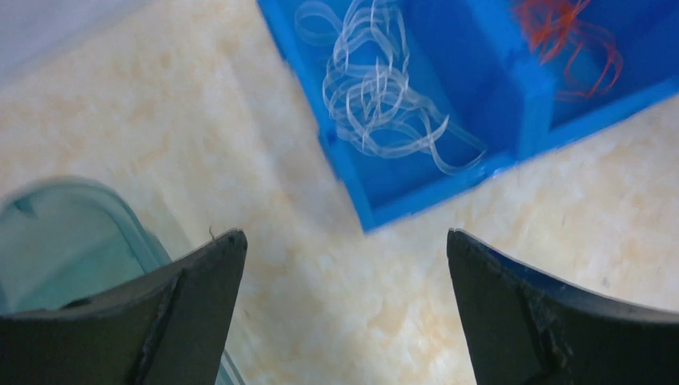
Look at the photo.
[request] Does the blue bin seen at (482, 76) lie on the left-hand or right-hand side of the gripper?
[reply] Right for the blue bin seen at (482, 76).
[request] Question for the scene: gripper goes 2.8 in ahead in its facing direction — is the blue bin seen at (482, 76) still beyond it? True or false?
[reply] True
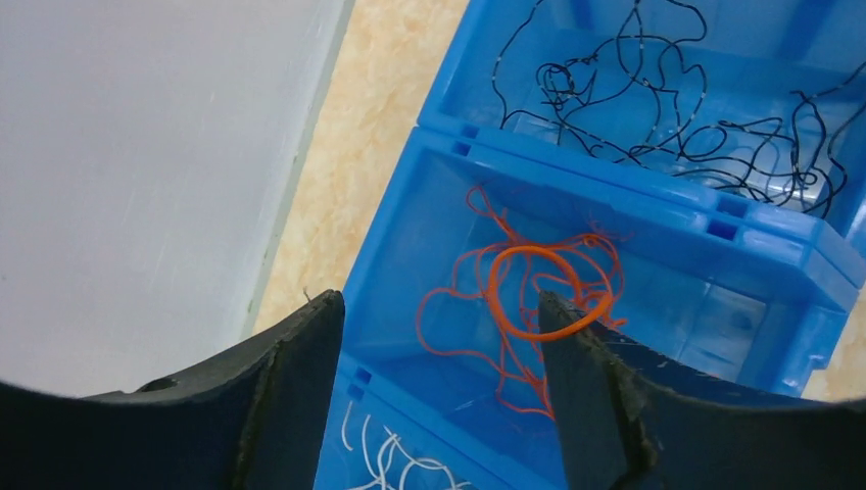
[request] Does the blue bin seen at (737, 300) lie on the left-hand or right-hand side of the gripper?
[reply] Right for the blue bin seen at (737, 300).
[request] Question for the scene: gripper goes 1.2 in ahead in its facing direction — is the blue bin seen at (737, 300) still beyond it? True or false?
[reply] True
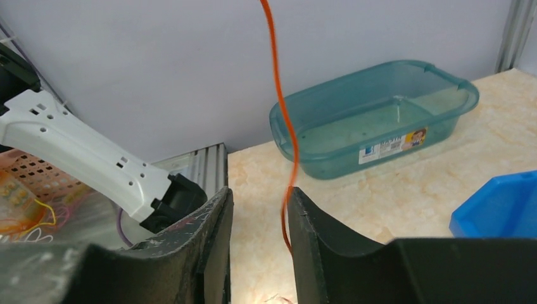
[request] Does the blue bin seen at (496, 215) lie on the left-hand or right-hand side of the gripper?
[reply] Right for the blue bin seen at (496, 215).
[request] Question for the scene: gripper goes 5.9 in ahead in its facing direction — is the blue bin seen at (496, 215) still beyond it? True or false?
[reply] False
